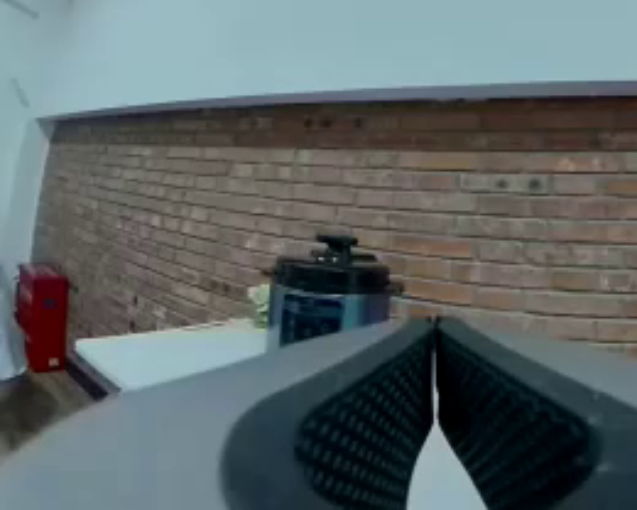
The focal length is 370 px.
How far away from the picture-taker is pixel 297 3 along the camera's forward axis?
105.7 cm

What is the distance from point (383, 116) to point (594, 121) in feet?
2.00

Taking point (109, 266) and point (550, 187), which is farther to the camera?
point (109, 266)

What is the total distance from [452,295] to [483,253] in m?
0.14

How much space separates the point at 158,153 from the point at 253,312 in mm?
882

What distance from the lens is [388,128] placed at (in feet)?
3.39

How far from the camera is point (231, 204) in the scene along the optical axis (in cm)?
137.6

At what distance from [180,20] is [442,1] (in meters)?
1.20

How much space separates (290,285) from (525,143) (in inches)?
26.18

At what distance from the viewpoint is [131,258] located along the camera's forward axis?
1.74m

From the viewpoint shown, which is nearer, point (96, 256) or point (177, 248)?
point (177, 248)

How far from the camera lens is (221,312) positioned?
4.582ft

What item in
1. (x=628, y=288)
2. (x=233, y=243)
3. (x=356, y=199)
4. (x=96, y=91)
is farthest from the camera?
(x=96, y=91)

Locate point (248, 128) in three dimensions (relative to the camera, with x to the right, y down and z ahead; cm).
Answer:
(-27.3, -45.0, 134.9)

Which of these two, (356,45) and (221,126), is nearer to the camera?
(356,45)

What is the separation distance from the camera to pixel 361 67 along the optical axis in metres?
0.92

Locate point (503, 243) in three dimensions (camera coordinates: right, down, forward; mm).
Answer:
(454, -9, 861)

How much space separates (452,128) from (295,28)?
2.013 feet

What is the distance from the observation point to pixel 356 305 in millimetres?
718

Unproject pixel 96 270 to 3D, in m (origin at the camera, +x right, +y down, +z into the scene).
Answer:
(-1.130, 0.129, 1.929)

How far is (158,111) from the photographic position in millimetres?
1616

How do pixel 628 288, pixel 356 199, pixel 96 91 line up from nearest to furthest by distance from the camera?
pixel 628 288 → pixel 356 199 → pixel 96 91

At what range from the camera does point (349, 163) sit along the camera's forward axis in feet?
3.63
